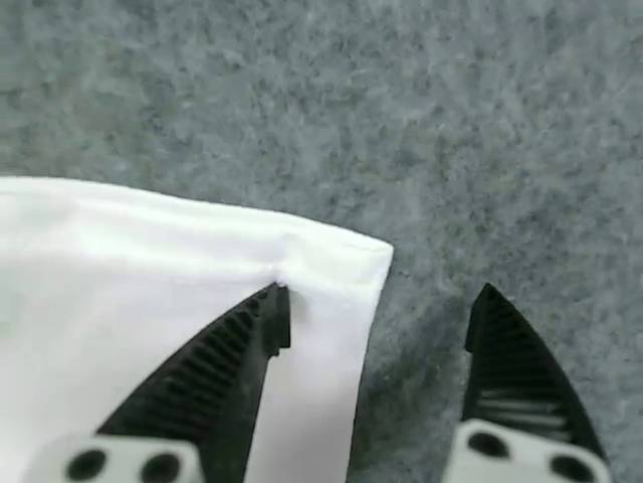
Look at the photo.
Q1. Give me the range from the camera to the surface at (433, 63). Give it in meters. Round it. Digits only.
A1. 0.11

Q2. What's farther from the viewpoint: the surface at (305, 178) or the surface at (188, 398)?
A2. surface at (305, 178)

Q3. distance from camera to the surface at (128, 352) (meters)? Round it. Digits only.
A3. 0.12

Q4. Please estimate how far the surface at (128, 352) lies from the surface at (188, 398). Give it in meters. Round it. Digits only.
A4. 0.04

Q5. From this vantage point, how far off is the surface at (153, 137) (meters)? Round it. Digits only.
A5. 0.11

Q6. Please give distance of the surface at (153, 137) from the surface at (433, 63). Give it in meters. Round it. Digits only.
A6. 0.07

